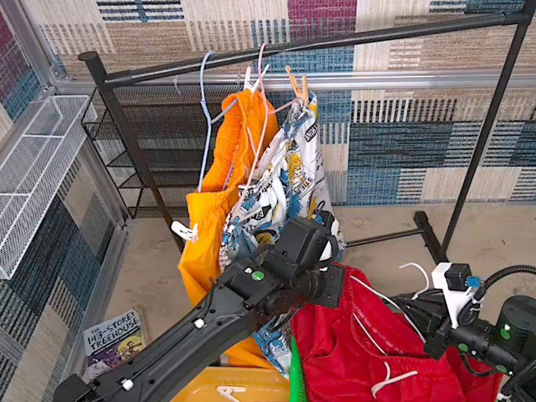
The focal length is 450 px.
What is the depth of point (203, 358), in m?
0.501
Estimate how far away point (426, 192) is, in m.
1.244
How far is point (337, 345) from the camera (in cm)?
80.6
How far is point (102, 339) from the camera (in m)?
0.959
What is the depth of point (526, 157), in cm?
115.8
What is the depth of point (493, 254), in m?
1.126
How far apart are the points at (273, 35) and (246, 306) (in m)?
0.624
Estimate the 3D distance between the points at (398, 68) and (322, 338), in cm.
59.6
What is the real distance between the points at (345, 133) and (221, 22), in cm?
37.6
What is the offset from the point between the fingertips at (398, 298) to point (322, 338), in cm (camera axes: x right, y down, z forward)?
-12.2, 8.0, 7.9
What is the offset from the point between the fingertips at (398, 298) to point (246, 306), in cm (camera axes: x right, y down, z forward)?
-21.5, -1.3, -20.6
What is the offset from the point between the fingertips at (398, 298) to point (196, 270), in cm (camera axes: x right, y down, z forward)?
-30.8, -5.0, -7.7
